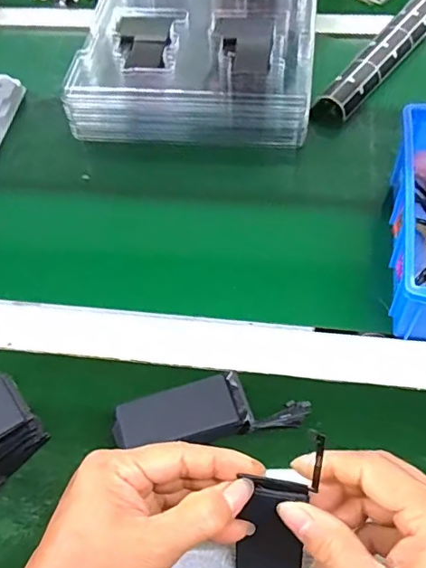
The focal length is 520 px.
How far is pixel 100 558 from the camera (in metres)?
0.21

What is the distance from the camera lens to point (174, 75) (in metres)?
0.55

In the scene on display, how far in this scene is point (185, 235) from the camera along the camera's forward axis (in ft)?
1.84

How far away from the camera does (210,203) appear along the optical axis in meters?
0.55

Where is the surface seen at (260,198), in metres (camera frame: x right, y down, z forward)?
(0.047, -0.083, 0.536)

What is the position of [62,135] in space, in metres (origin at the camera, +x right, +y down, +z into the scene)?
(-0.157, -0.152, 0.575)

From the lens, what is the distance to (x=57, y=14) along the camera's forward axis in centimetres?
72.6

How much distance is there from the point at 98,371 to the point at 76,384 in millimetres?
18

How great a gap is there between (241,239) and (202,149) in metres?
0.10

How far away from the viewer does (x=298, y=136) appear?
52.5cm

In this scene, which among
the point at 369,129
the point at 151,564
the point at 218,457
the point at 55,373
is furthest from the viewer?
the point at 369,129

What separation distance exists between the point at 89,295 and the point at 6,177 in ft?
0.44

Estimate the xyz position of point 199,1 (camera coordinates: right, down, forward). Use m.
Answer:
(-0.015, -0.305, 0.623)

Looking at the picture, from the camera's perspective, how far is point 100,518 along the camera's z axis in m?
0.22

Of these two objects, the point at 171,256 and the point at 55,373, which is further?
the point at 171,256

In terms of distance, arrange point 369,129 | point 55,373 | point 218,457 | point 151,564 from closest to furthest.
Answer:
point 151,564
point 218,457
point 55,373
point 369,129

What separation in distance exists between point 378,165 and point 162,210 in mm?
217

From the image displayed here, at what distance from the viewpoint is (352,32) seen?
64.2 centimetres

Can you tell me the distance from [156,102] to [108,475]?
41.9cm

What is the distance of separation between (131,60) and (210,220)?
17.2 cm

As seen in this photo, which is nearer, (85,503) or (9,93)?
(85,503)

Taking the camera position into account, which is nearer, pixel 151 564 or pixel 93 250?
pixel 151 564

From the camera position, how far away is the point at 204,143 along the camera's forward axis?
573mm
